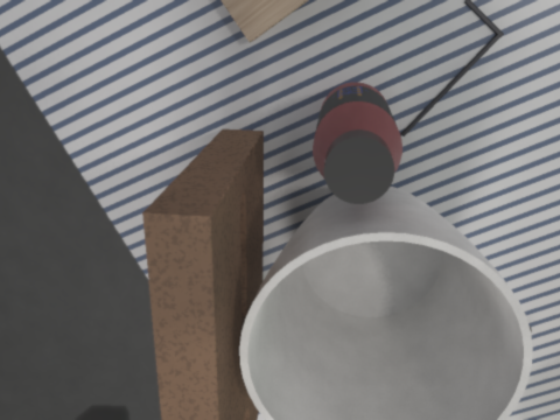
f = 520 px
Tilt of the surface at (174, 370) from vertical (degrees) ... 90°
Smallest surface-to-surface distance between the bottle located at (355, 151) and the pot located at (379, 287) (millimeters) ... 8 millimetres
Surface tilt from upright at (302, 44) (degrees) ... 90°
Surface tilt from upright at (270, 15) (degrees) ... 89°
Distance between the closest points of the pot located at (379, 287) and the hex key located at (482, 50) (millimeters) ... 33 millimetres
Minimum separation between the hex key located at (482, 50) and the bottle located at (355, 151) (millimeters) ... 8 millimetres
